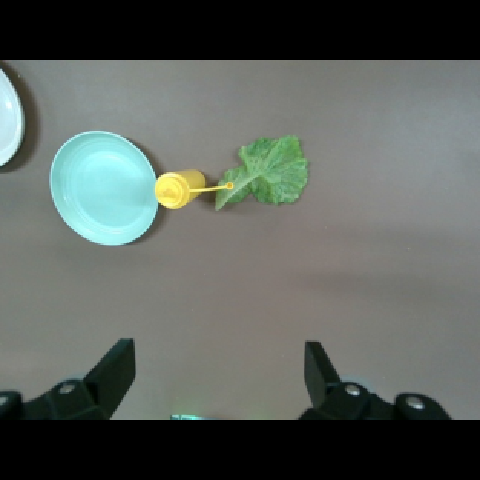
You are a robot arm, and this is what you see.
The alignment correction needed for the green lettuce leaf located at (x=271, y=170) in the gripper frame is 0.063 meters right and 0.139 meters up.
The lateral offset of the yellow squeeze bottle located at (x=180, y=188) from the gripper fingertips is 0.066 meters left.
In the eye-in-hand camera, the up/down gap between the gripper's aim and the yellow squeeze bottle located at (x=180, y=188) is 0.102 meters up.
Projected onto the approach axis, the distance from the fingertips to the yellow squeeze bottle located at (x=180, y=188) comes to 0.223 meters.
